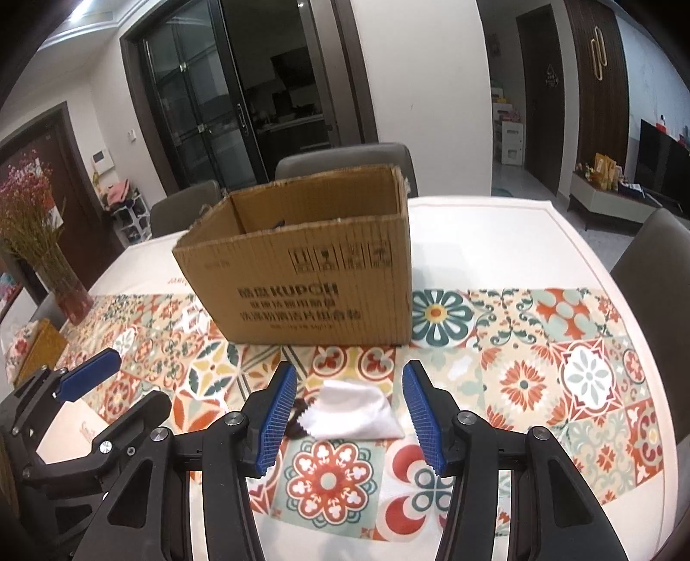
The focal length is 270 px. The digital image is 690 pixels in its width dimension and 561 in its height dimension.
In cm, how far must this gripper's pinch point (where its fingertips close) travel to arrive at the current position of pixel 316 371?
15.8

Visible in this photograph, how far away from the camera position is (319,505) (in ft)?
0.570

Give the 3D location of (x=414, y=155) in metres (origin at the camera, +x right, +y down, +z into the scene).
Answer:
(0.328, -0.716, 1.181)

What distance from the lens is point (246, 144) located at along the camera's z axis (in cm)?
132.3

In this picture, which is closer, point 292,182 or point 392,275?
point 392,275

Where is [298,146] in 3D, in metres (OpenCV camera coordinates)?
(-0.654, -1.950, 2.992)

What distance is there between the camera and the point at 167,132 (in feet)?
4.176

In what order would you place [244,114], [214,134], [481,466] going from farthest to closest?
[214,134] → [244,114] → [481,466]

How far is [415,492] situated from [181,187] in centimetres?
217.4

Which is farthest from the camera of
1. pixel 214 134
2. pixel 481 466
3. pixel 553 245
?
pixel 214 134

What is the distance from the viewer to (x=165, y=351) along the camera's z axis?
0.337m

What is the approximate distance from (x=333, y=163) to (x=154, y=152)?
1.678 meters

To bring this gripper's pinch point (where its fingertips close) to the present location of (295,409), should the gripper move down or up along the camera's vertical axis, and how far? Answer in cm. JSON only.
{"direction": "down", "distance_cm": 7.2}

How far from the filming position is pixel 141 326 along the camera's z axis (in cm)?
39.8

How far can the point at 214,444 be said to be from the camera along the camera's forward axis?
0.204 ft

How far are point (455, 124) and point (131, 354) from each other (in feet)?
4.789

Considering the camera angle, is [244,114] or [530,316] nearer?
[530,316]

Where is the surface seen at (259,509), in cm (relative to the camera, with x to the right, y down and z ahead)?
(-8.1, 19.1, 17.2)

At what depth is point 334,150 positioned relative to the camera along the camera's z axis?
0.605 metres

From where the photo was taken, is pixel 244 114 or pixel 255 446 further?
pixel 244 114

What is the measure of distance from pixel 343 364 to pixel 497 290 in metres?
0.220

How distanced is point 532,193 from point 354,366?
9.089 feet

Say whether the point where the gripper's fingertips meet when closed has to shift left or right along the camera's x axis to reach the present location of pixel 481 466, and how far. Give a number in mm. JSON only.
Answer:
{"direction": "right", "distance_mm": 34}

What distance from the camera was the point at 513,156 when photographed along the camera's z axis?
2.540m

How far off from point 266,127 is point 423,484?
3802 mm

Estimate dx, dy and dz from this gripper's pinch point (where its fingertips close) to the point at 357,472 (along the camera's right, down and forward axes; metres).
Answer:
(0.006, 0.113, 0.063)

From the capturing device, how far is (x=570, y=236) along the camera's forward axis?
361mm
